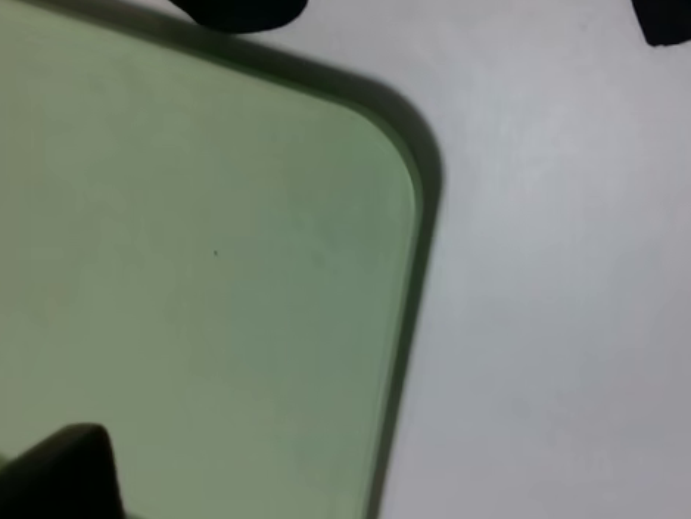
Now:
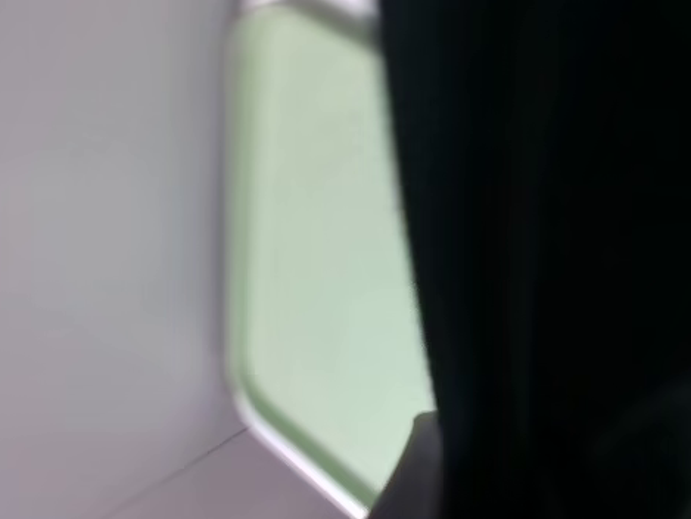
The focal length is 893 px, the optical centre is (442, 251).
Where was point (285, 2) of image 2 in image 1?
out of view
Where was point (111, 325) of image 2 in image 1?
out of view
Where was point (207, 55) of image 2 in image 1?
out of view
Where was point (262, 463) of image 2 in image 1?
out of view
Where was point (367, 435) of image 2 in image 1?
out of view
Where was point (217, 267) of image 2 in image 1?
out of view
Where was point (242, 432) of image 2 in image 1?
out of view
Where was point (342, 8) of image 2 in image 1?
out of view
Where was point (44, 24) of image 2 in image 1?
out of view
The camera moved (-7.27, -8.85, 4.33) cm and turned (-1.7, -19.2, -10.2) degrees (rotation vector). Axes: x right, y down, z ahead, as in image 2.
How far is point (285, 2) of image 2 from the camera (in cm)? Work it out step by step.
Match in image 1: out of view, so can't triangulate
Estimated depth: about 46.0 cm
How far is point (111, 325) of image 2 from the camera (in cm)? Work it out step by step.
Match in image 1: out of view, so can't triangulate
Estimated depth: about 51.4 cm
